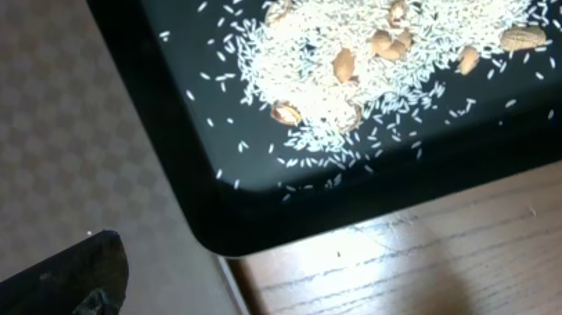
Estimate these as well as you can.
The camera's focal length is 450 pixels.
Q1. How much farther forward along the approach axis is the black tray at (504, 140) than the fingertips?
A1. 7.1 inches

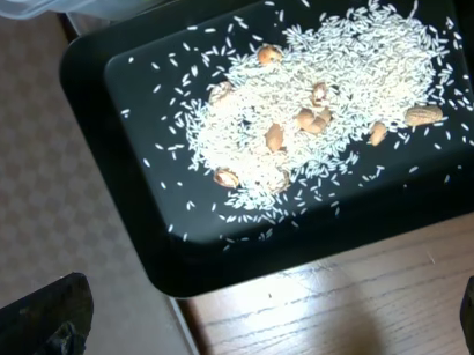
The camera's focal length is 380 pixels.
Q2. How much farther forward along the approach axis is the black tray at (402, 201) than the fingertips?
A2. 7.1 inches

